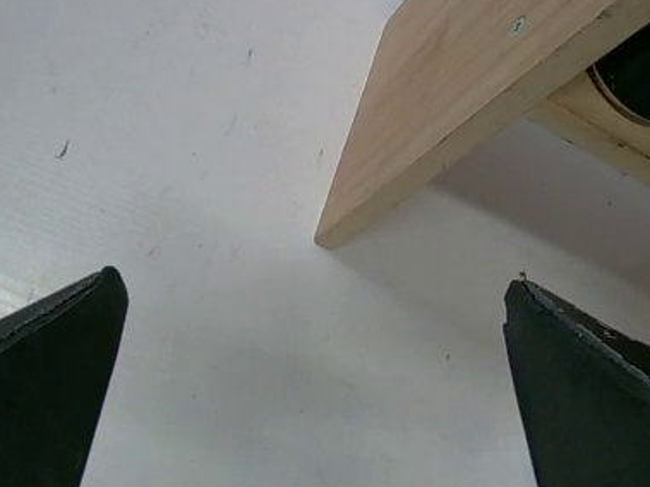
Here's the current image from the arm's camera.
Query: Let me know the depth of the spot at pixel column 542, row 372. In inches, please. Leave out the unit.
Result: 4.8
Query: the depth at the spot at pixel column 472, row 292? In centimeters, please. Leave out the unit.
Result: 47.8
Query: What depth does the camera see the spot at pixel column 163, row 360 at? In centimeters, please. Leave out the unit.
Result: 38.4
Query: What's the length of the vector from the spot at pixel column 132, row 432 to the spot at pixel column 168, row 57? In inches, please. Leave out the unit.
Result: 9.3
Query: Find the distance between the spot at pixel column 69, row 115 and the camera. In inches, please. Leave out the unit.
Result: 15.9
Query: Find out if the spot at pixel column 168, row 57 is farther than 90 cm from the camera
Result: no
